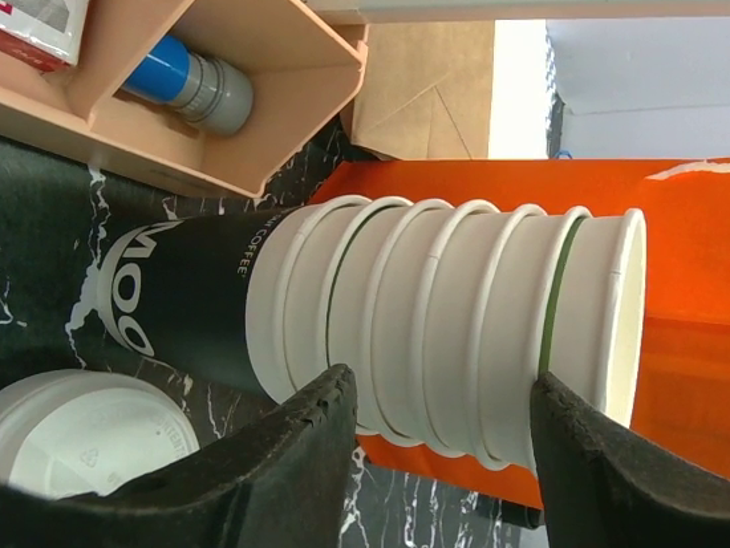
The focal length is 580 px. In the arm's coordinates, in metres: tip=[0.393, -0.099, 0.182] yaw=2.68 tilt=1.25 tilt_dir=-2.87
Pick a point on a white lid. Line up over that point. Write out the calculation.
White lid: pixel (77, 430)
Spot straight below the gripper: (439, 374)
Error right in the picture ≈ -0.013 m
Error up in the picture ≈ -0.034 m
Picture right, in the arm's axes = (cos(yaw), sin(yaw)) = (cos(2.68), sin(2.68)) = (-0.895, 0.445)
Picture up, in the arm's axes = (-sin(yaw), cos(yaw)) = (-0.445, -0.895)
Move = error right × picture right + error up × picture up = -0.013 × (-0.895, 0.445) + (-0.034) × (-0.445, -0.895) = (0.027, 0.025) m
Goal = tip + move = (0.393, -0.099) + (0.027, 0.025) = (0.420, -0.074) m
Distance to move = √(0.027² + 0.025²) = 0.037 m
Lined up to begin with (within 0.02 m)? 0.037 ≥ 0.02, so no
